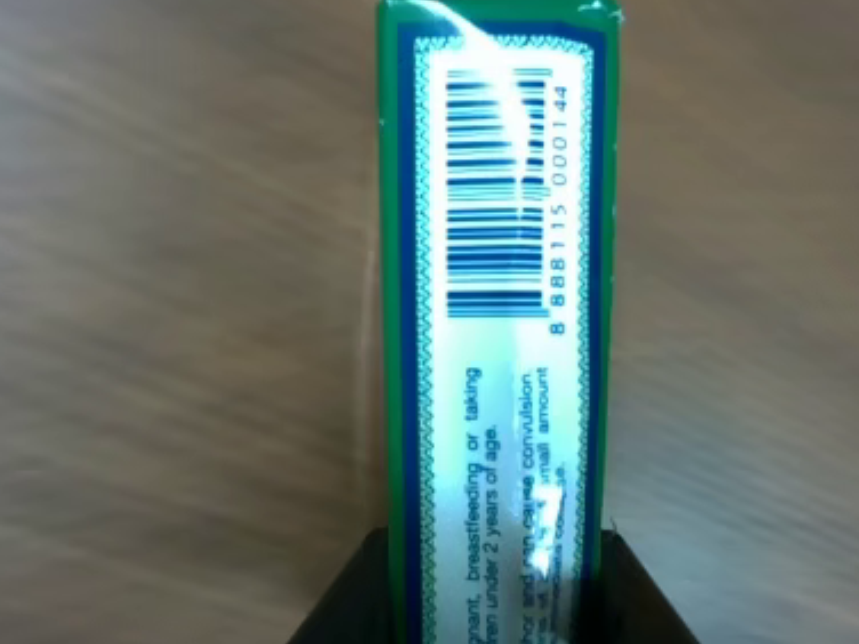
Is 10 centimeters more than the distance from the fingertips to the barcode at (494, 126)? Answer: yes
